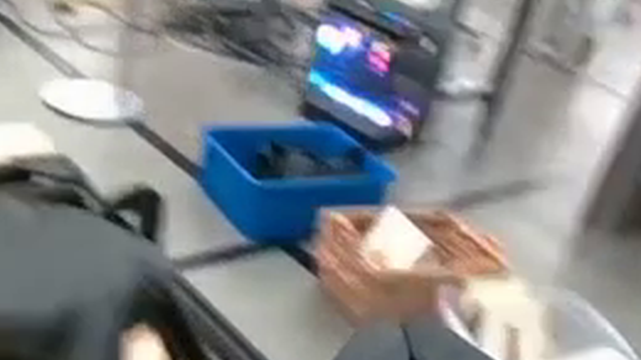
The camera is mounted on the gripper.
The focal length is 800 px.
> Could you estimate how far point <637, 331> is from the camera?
259.7cm
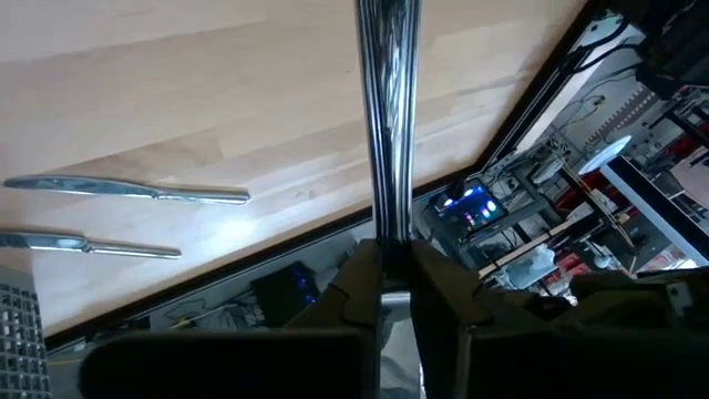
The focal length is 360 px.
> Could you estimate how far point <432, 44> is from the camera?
38.1cm
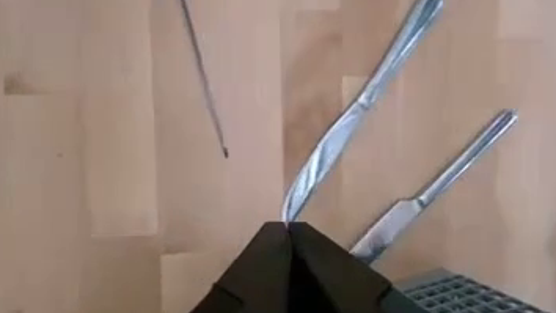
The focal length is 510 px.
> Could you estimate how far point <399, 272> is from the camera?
42.3cm
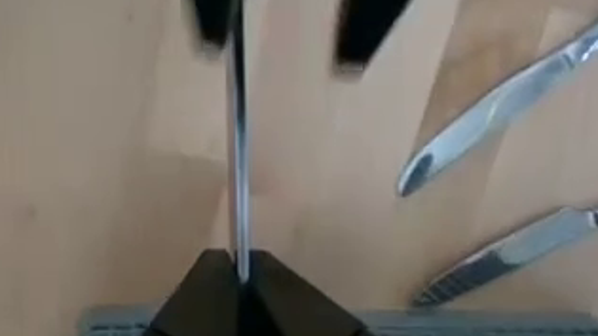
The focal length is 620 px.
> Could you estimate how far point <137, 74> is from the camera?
29.4cm
